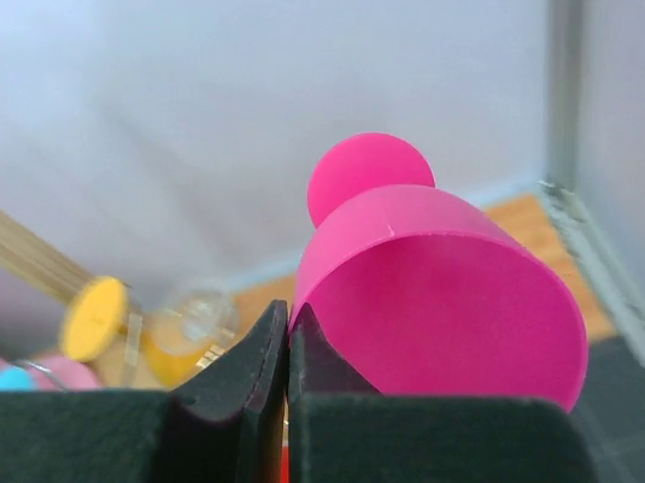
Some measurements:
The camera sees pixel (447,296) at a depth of 17 cm.
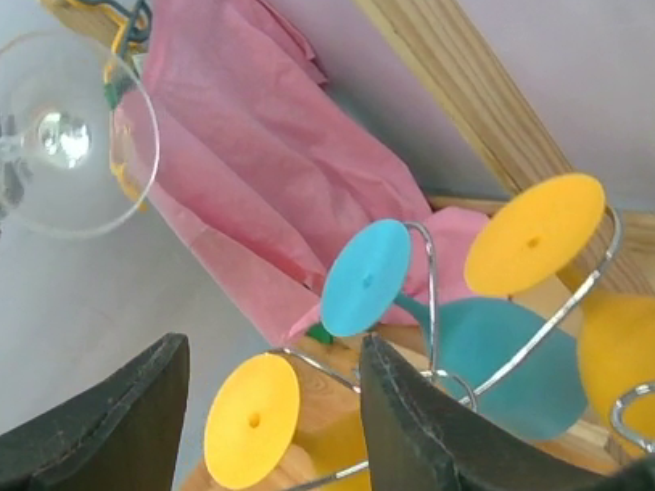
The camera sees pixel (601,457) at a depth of 54 cm.
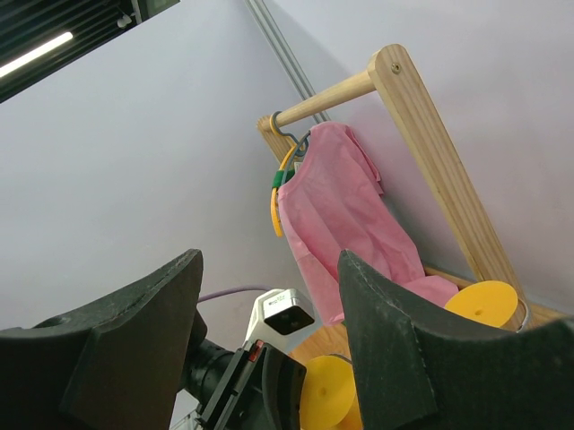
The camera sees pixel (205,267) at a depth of 97 cm.
